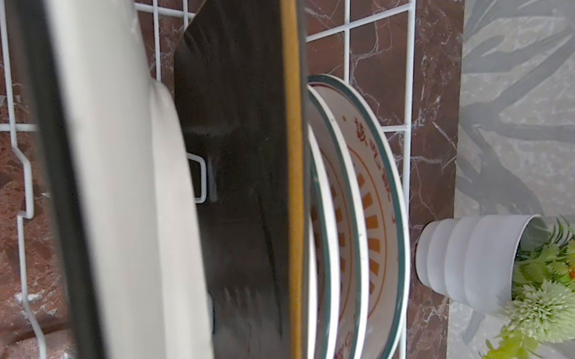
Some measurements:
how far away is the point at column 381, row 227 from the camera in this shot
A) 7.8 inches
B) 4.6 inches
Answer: A)
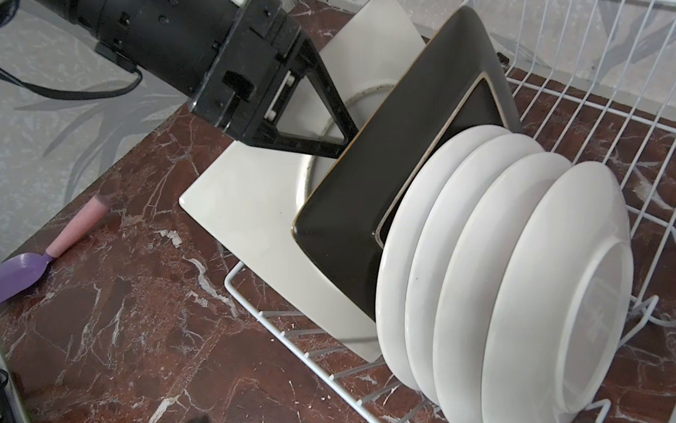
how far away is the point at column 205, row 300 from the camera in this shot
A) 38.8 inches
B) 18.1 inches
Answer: B)
